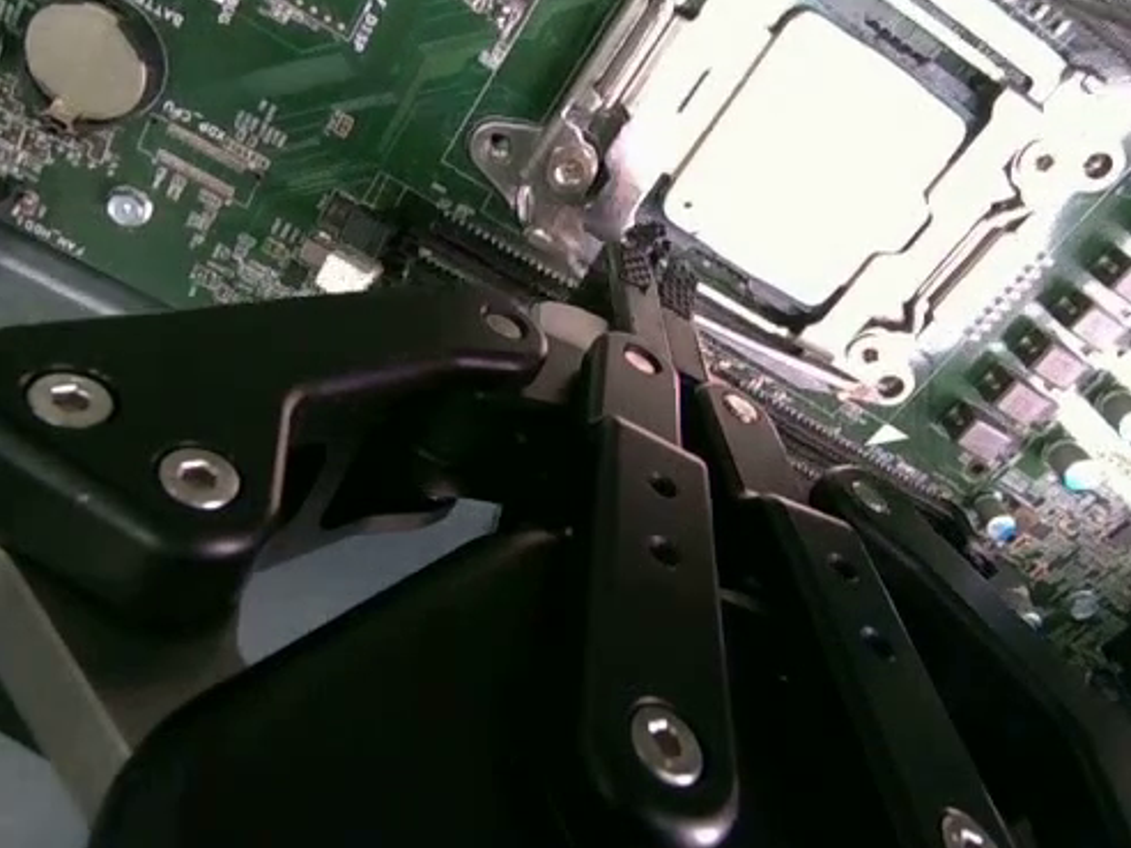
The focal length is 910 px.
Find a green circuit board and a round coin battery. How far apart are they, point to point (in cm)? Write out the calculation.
Green circuit board: at (359, 8), depth ≈ 15.2 cm
Round coin battery: at (83, 58), depth ≈ 15.0 cm
Offset across the image ≈ 4.6 cm
Depth offset = 15.2 − 15.0 = 0.2 cm
Straight-line distance = √(offset across the image² + depth offset²) = √(4.6² + 0.2²) = 4.6 cm
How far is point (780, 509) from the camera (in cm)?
10.1
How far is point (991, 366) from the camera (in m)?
0.186
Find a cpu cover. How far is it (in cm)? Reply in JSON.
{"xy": [824, 162], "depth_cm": 15.7}
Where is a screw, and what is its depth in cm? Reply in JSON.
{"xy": [566, 168], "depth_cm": 16.0}
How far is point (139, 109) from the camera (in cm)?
15.9
